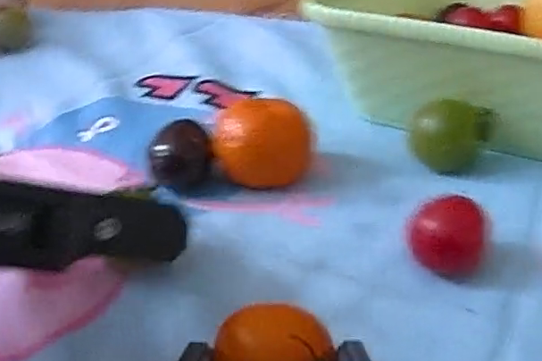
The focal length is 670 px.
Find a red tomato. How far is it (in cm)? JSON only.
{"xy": [448, 234], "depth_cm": 19.1}
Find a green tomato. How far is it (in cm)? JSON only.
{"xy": [446, 136], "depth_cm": 24.0}
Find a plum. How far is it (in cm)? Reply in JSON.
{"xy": [180, 155], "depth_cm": 24.3}
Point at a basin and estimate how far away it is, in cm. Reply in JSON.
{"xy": [511, 84], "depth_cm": 23.5}
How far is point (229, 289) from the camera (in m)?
0.203
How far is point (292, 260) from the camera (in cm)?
21.3
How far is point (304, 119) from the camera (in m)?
0.247
